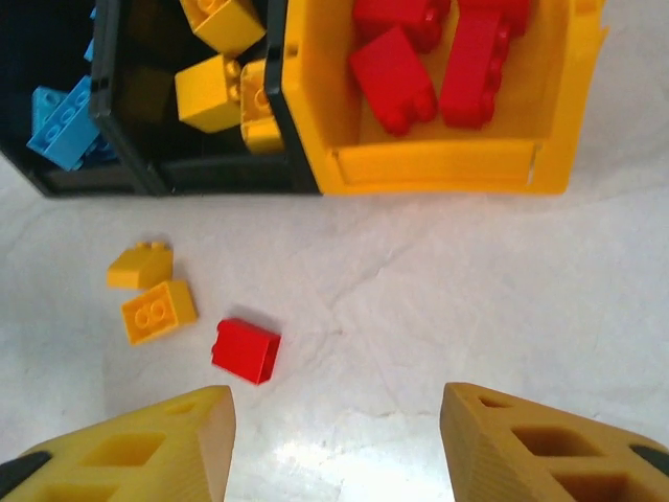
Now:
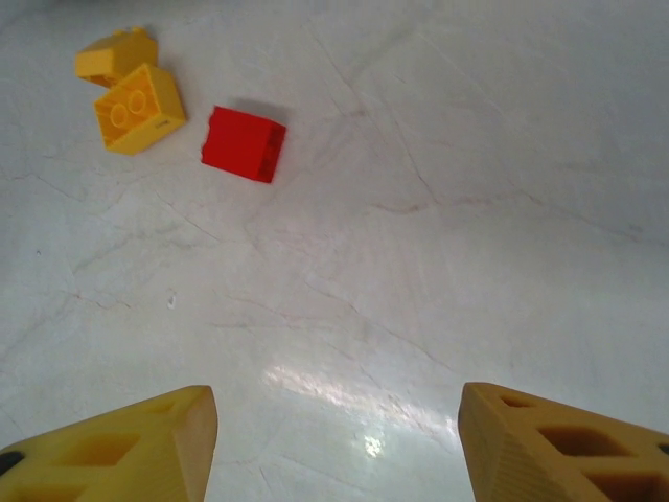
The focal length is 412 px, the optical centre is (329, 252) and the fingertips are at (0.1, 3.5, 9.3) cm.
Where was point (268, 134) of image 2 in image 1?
[267, 346]
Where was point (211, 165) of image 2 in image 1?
[221, 366]
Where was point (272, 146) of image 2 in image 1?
[270, 355]
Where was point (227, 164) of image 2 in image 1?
[234, 367]
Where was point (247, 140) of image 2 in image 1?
[250, 350]
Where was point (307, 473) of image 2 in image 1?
out of view
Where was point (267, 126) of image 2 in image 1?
[266, 339]
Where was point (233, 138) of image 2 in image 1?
[239, 346]
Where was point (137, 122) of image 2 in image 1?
[157, 327]
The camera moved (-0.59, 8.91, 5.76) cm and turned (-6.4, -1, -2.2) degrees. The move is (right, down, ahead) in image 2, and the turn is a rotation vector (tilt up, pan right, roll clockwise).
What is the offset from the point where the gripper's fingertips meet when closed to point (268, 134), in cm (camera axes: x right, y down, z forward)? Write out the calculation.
Match in image 1: (267, 346)
Lens distortion: small
With the camera's turn undone = (267, 346) rotated by (6.4, 1, 2.2) degrees = (273, 296)
Disparity in y = 296 − 134 = 162 px
Pixels from centre = 296 − 252 = 44 px
Depth = (focal length × move down − pixels from centre × move ahead) / disparity = (412 × 8.91 − 44 × 5.76) / 162 = (3670.92 − 253.44) / 162 = 3417.48 / 162 = 21.1 cm
Right of the camera = (x − centre x) × depth / focal length = (268 − 329) × 21.1 / 412 = -3.1 cm
Down from the camera = (y − centre y) × depth / focal length = (134 − 252) × 21.1 / 412 = -6.0 cm
From the fingertips = (right, down, depth) − fingertips = (-3.1, -6.0, 21.1) − (0.1, 3.5, 9.3) = (-3.2, -9.5, 11.8) cm
Between the fingers? no
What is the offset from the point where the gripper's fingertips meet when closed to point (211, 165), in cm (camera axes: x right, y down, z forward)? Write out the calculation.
Match in image 1: (221, 366)
Lens distortion: small
With the camera's turn undone = (221, 366) rotated by (6.4, 1, 2.2) degrees = (228, 313)
Disparity in y = 313 − 165 = 148 px
Pixels from centre = 313 − 252 = 61 px
Depth = (focal length × move down − pixels from centre × move ahead) / disparity = (412 × 8.91 − 61 × 5.76) / 148 = (3670.92 − 351.36) / 148 = 3319.56 / 148 = 22.4 cm
Right of the camera = (x − centre x) × depth / focal length = (211 − 329) × 22.4 / 412 = -6.4 cm
Down from the camera = (y − centre y) × depth / focal length = (165 − 252) × 22.4 / 412 = -4.7 cm
From the fingertips = (right, down, depth) − fingertips = (-6.4, -4.7, 22.4) − (0.1, 3.5, 9.3) = (-6.5, -8.2, 13.1) cm
Between the fingers? no
